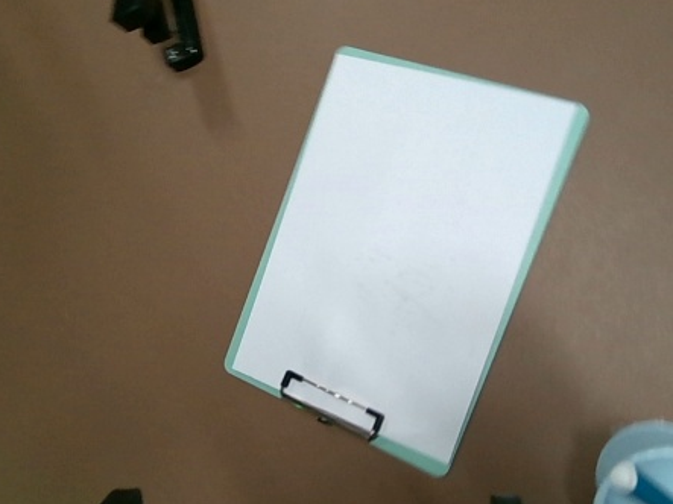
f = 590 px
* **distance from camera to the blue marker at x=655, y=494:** 36.6 cm
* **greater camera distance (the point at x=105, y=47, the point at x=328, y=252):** The point at x=105, y=47
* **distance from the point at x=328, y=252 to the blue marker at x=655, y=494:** 30.5 cm
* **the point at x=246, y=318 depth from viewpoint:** 53.4 cm
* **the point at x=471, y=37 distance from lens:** 49.1 cm
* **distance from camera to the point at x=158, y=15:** 55.0 cm
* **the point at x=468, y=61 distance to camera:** 48.9 cm
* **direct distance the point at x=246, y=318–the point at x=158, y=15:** 28.4 cm
